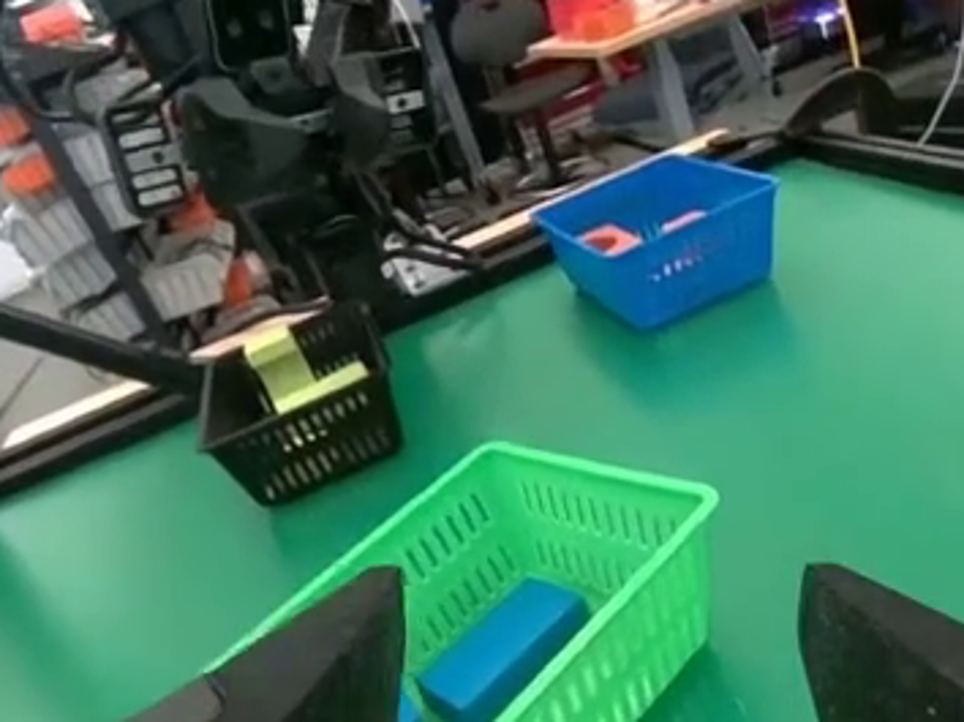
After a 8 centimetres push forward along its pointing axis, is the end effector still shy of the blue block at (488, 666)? yes
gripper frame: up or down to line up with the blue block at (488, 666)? down
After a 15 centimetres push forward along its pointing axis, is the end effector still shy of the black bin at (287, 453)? yes
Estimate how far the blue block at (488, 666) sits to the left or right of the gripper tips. left by 1.9 centimetres
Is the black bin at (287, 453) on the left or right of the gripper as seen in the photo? left
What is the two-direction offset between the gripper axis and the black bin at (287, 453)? left by 13.0 centimetres / down by 10.9 centimetres
